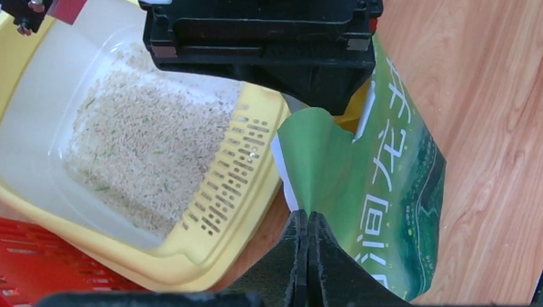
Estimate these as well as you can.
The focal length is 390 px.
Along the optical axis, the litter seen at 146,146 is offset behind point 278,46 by 35.5 cm.
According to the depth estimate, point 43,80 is 54.2 cm from the camera.
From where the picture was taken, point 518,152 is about 38.5 cm away.
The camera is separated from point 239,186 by 38.3 cm.
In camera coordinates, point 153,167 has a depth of 52.1 cm.
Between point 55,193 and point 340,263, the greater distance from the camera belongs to point 55,193.
